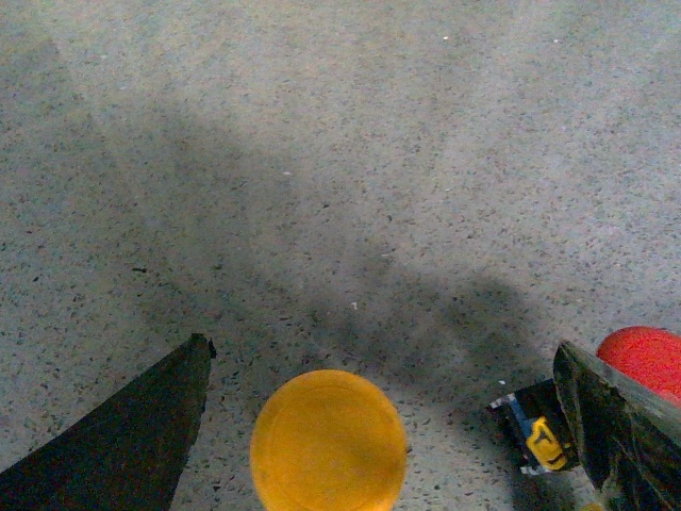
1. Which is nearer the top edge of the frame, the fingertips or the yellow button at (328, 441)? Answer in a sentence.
The fingertips are nearer the top of the frame than the yellow button at (328, 441).
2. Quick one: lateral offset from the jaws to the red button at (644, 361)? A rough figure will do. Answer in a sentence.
Compared with the fingertips, the red button at (644, 361) sits off to the side by 8 cm to the right.
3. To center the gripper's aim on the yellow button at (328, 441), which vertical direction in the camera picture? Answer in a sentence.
To be aimed dead at the yellow button at (328, 441), I should move in my camera view down.
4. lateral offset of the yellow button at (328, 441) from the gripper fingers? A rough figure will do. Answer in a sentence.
For the fingers to line up with the yellow button at (328, 441), the hand should shift 1 cm to the left.
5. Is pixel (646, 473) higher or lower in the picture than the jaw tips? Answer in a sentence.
Pixel (646, 473) is lower in the picture.
